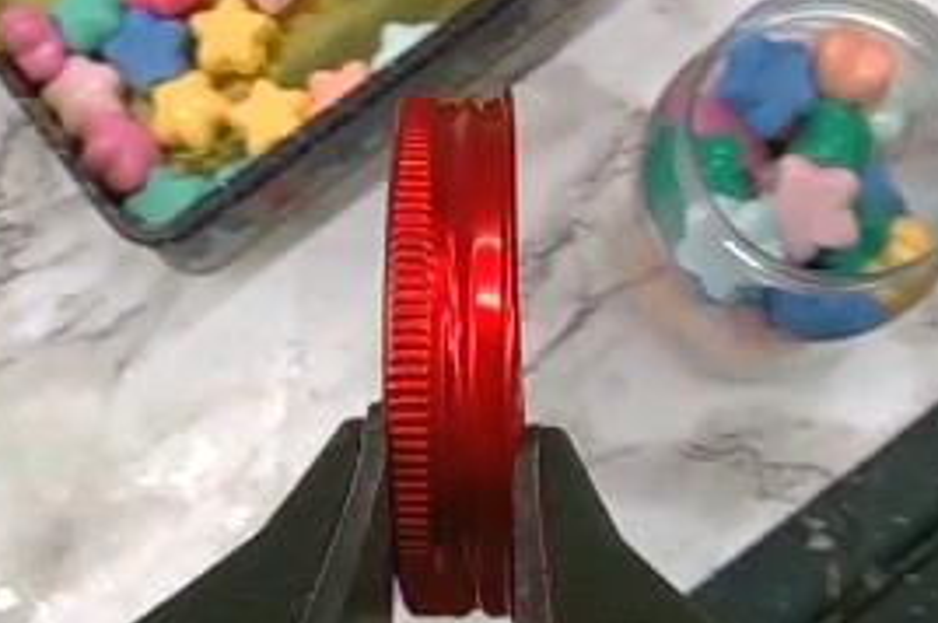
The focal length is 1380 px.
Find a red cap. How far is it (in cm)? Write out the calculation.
Location: (453, 180)
Endpoints: (453, 103), (453, 614)
Apparent size = 614 - 103 = 511 px
Physical size: about 5.5 cm
Depth = focal length * physical size / apparent size = 1380 * 5.5 / 511 = 14.9 cm
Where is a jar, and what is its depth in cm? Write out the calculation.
Location: (817, 152)
Endpoints: (700, 52), (914, 302)
Apparent size = sqrt((914 - 700)^2 + (302 - 52)^2) = 329 px
Physical size: about 7.3 cm
Depth = focal length * physical size / apparent size = 1380 * 7.3 / 329 = 30.6 cm
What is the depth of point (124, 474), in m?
0.384
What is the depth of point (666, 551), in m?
0.379
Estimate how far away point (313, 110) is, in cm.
38.1
